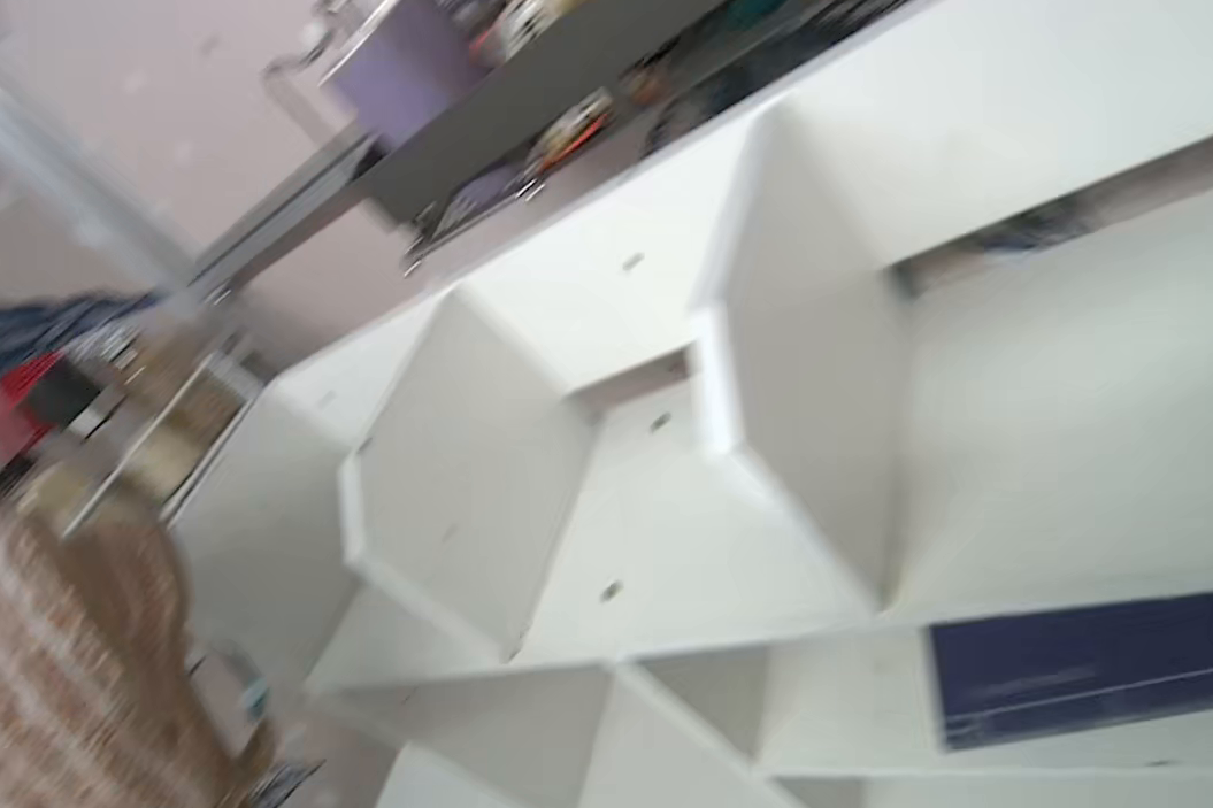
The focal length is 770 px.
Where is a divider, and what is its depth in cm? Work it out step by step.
Position in the image: (465, 466)
Opposite edges: (403, 605), (539, 369)
Size in pixels = √((539 − 403)² + (605 − 369)²) = 272 px
Real size ≈ 14.2 cm
Depth = focal length × real size ÷ size in pixels = 770 × 14.2 ÷ 272 = 40.2 cm
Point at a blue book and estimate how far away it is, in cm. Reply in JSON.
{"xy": [1125, 662], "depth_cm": 31.2}
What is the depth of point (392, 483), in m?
0.353
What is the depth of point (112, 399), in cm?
65.3
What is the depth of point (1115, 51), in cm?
25.0
